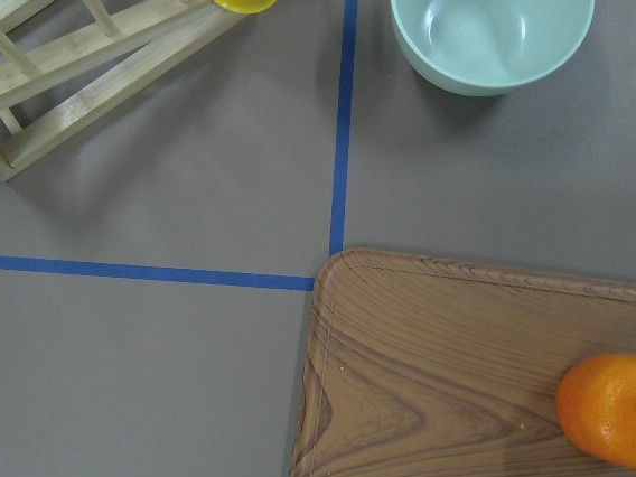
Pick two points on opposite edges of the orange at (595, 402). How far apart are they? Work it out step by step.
Real size ≈ 6.2 cm
Edges: (595, 356), (595, 457)
Size in pixels = 457 − 356 = 101 px
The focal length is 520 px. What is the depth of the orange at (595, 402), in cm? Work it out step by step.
Depth = focal length × real size ÷ size in pixels = 520 × 6.2 ÷ 101 = 31.9 cm
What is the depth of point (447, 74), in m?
0.338
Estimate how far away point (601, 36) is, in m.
0.397
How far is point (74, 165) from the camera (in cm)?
39.4
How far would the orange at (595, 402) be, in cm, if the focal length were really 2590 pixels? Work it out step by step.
Depth = focal length × real size ÷ size in pixels = 2590 × 6.2 ÷ 101 = 159.0 cm
